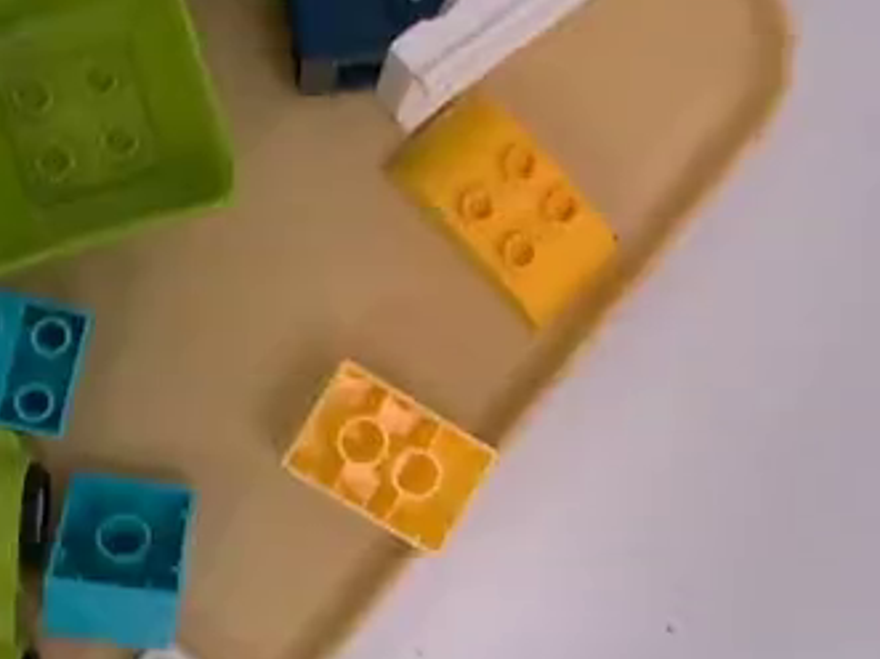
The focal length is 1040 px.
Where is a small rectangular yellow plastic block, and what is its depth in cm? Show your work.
Pixel: (392, 461)
Edge pixels: (311, 411), (467, 503)
Size in pixels = √((467 − 311)² + (503 − 411)²) = 181 px
True size ≈ 4.7 cm
Depth = focal length × true size / size in pixels = 1040 × 4.7 / 181 = 27.0 cm
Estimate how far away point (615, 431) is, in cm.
30.2
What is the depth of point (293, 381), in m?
0.283
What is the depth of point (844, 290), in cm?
31.4
